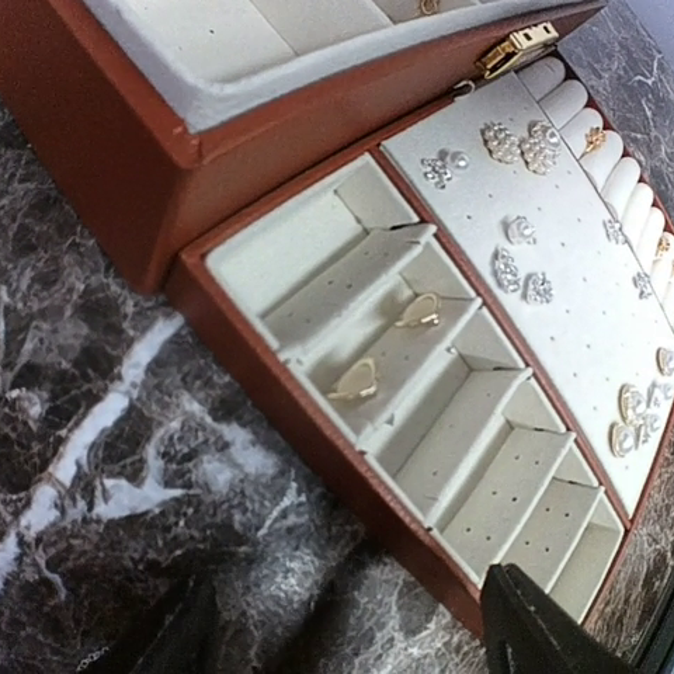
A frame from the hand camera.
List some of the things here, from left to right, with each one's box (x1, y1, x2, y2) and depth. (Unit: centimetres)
- gold ring: [327, 357, 378, 400], 10.8 cm
- gold ring: [395, 292, 441, 329], 12.3 cm
- silver crystal earring: [421, 149, 470, 190], 12.2 cm
- silver crystal earring: [480, 122, 520, 164], 13.4 cm
- silver crystal earring: [493, 246, 521, 293], 12.4 cm
- silver crystal earring: [504, 216, 536, 246], 12.8 cm
- silver crystal earring: [520, 121, 563, 176], 14.4 cm
- silver crystal earring: [524, 272, 553, 305], 13.0 cm
- gold ring: [581, 126, 607, 157], 17.9 cm
- silver crystal earring: [604, 219, 626, 244], 16.4 cm
- silver crystal earring: [633, 272, 654, 299], 16.8 cm

